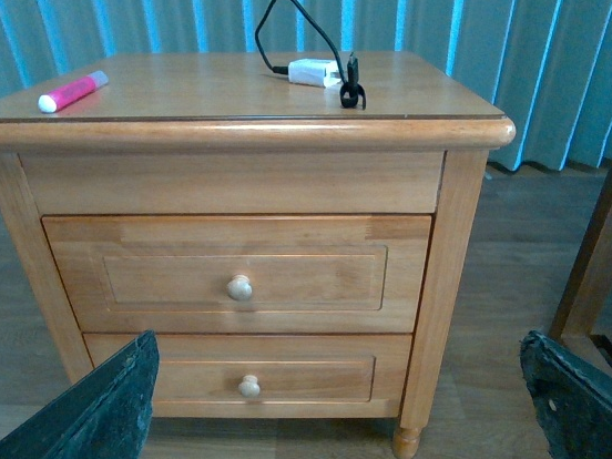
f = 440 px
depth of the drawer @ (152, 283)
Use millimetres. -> 451 millimetres
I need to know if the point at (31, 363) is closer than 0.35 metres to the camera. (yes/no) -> No
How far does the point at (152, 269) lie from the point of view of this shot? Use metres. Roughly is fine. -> 0.44 metres
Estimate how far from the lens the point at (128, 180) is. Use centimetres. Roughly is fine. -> 40 centimetres
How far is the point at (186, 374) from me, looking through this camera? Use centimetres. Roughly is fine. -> 52 centimetres
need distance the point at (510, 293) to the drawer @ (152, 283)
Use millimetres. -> 792 millimetres
